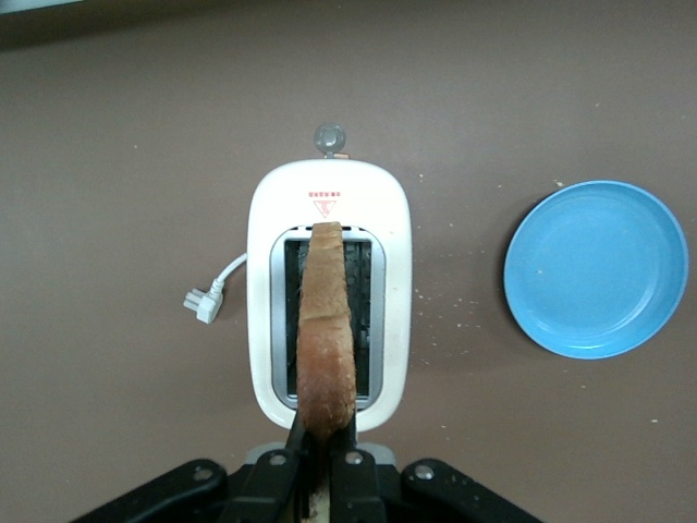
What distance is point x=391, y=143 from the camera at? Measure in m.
Close to 0.464 metres.
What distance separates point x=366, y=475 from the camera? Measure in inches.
The depth is 4.3 inches.
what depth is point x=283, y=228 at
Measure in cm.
The depth is 31.7 centimetres.
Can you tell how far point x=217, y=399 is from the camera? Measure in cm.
Close to 50.5 centimetres.
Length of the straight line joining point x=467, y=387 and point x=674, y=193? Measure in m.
roughly 0.320 metres
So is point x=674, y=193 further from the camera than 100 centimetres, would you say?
No.
